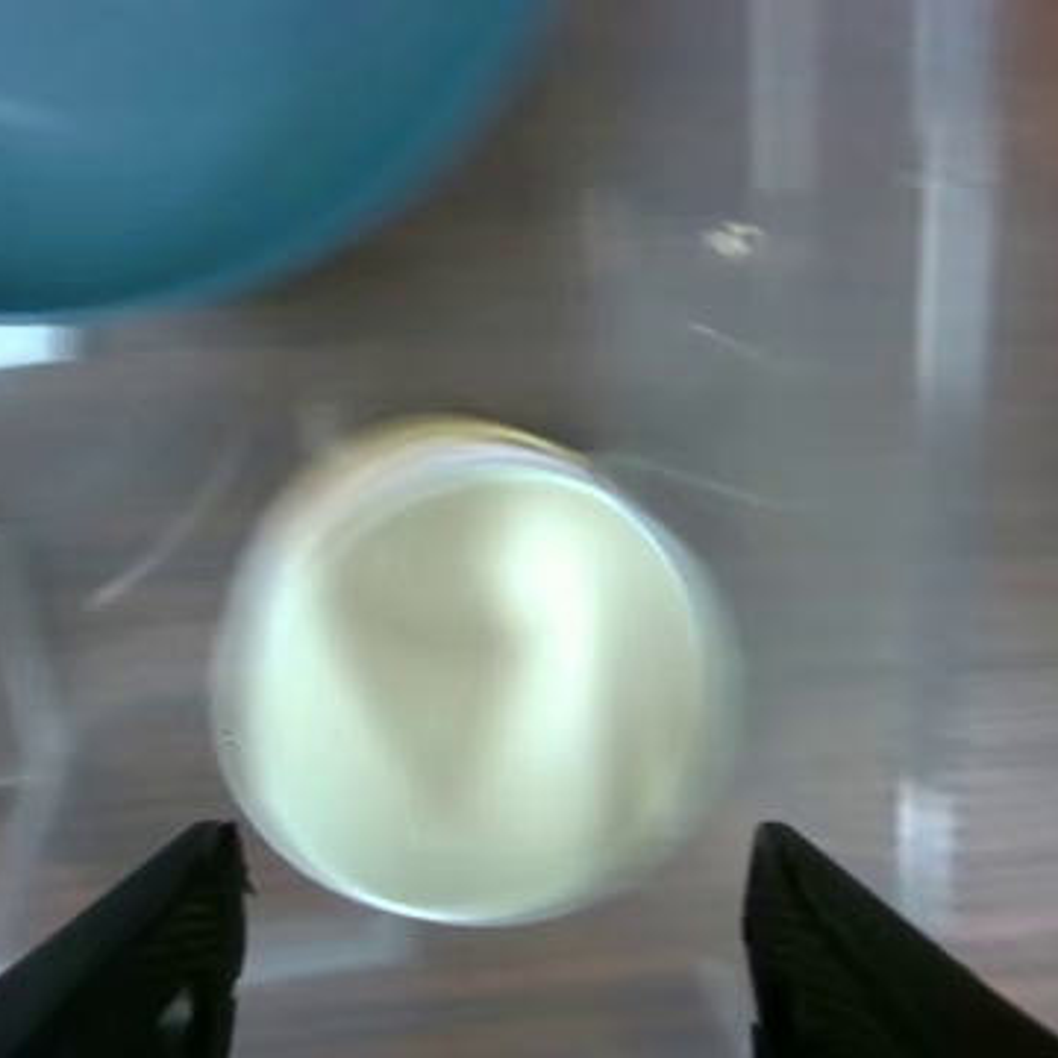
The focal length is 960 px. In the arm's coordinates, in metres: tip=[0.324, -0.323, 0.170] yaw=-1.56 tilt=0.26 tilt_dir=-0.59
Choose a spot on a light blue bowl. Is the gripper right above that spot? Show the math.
Light blue bowl: at (7, 160)
Going straight down, the gripper lands at: (445, 667)
Gap right in the picture ≈ -0.087 m
Gap up in the picture ≈ 0.084 m
Picture right, in the arm's axes = (cos(yaw), sin(yaw)) = (cos(-1.56), sin(-1.56)) = (0.011, -1.000)
Picture up, in the arm's axes = (-sin(yaw), cos(yaw)) = (1.000, 0.011)
Move = gap right × picture right + gap up × picture up = -0.087 × (0.011, -1.000) + 0.084 × (1.000, 0.011) = (0.083, 0.088) m
Goal = tip + move = (0.324, -0.323) + (0.083, 0.088) = (0.407, -0.235) m
Distance to move = √(0.083² + 0.088²) = 0.121 m
Lined up (within 0.02 m)? 0.121 ≥ 0.02, so no
